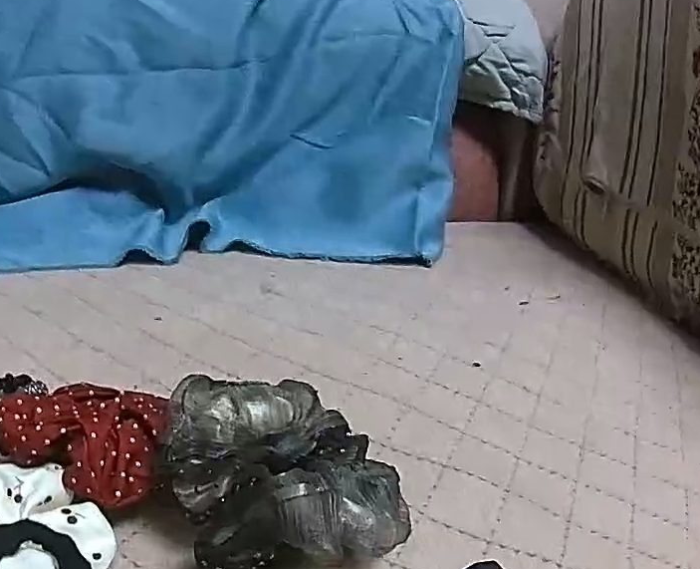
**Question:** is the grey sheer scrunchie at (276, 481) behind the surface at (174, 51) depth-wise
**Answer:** no

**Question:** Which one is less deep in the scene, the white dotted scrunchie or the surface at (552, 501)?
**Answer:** The white dotted scrunchie is in front.

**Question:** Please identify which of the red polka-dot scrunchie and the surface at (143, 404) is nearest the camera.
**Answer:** Should be the red polka-dot scrunchie.

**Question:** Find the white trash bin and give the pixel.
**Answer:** I can't tell, because I don't see any white trash bin.

